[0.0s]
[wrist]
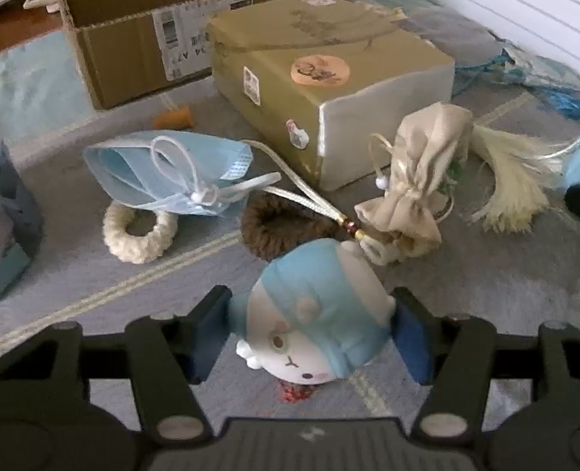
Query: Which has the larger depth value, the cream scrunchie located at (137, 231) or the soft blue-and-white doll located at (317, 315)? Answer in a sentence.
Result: Ranking the cream scrunchie located at (137, 231) and the soft blue-and-white doll located at (317, 315) by depth, the farther comes out as the cream scrunchie.
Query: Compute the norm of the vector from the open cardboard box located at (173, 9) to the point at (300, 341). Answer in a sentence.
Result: The direct distance between the open cardboard box located at (173, 9) and the point at (300, 341) works out to 24.3 cm.
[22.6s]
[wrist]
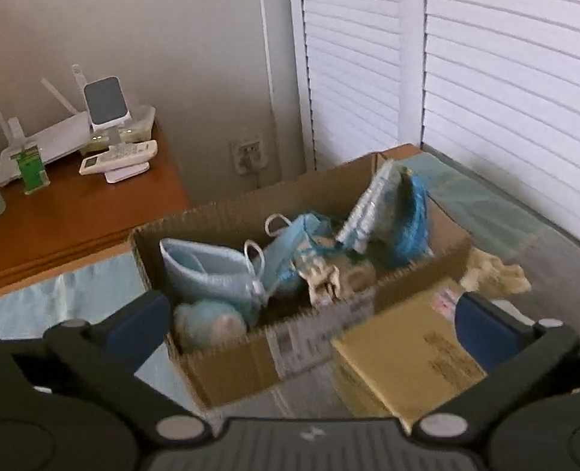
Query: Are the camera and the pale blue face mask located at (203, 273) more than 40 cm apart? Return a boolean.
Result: False
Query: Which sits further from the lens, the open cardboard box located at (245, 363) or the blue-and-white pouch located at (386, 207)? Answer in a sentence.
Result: Comparing the open cardboard box located at (245, 363) and the blue-and-white pouch located at (386, 207), the more distant object is the blue-and-white pouch.
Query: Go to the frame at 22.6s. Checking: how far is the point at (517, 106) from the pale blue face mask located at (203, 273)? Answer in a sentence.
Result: Between the point at (517, 106) and the pale blue face mask located at (203, 273), the distance is 34.3 cm.
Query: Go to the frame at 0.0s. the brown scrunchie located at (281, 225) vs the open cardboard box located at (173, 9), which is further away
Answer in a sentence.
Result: Of the brown scrunchie located at (281, 225) and the open cardboard box located at (173, 9), the one with the larger depth is the open cardboard box.
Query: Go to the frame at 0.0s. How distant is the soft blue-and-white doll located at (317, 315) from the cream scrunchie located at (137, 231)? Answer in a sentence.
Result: Between the cream scrunchie located at (137, 231) and the soft blue-and-white doll located at (317, 315), the distance is 13.5 cm.
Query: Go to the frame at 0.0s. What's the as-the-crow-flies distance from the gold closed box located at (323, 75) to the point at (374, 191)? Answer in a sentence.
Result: distance from the gold closed box located at (323, 75) to the point at (374, 191) is roughly 6.9 cm
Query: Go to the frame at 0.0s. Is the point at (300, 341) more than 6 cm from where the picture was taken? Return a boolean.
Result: True
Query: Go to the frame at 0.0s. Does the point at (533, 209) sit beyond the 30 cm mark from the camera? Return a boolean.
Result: False
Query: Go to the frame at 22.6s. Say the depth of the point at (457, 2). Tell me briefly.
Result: The point at (457, 2) sits 41.5 cm from the camera.
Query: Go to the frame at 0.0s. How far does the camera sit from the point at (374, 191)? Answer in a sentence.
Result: Measured from the camera, the point at (374, 191) is 23.8 cm away.
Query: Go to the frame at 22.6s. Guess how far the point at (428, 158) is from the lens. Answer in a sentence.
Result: The estimated depth of the point at (428, 158) from the camera is 50.9 cm.
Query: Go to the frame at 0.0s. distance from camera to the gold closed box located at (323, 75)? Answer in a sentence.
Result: The gold closed box located at (323, 75) appears at a camera distance of 20.7 cm.
